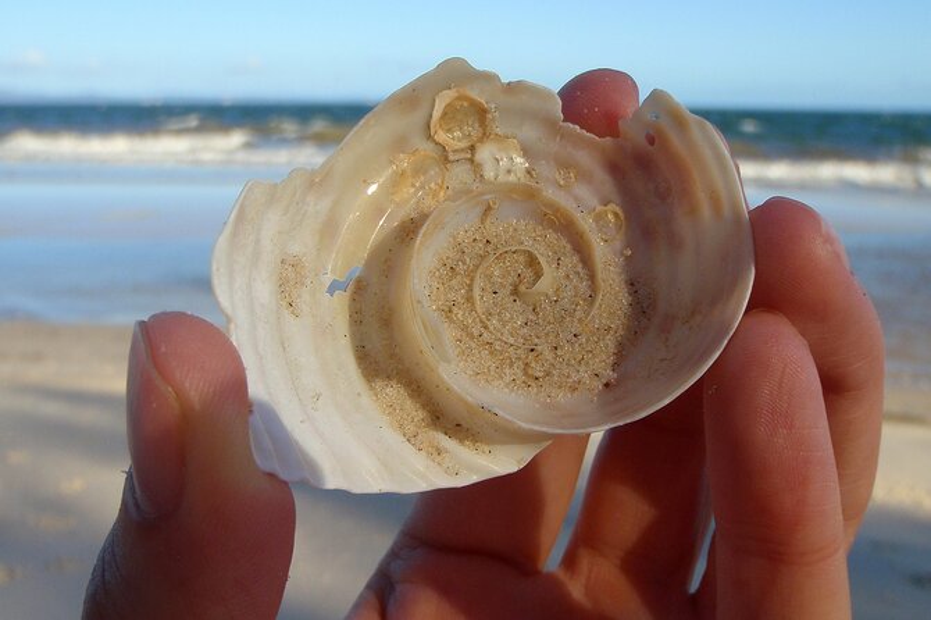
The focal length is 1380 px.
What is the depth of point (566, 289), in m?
0.17
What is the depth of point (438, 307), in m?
0.17
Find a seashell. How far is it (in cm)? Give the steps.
Pixel: (480, 284)
Endpoints: (242, 355), (742, 200)
Size in the image = sqrt((742 - 242)^2 + (355 - 200)^2) = 523 px
Physical size ≈ 6.6 cm
Depth = focal length * physical size / size in the image = 1380 * 6.6 / 523 = 17.4 cm
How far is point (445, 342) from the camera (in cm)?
17.0
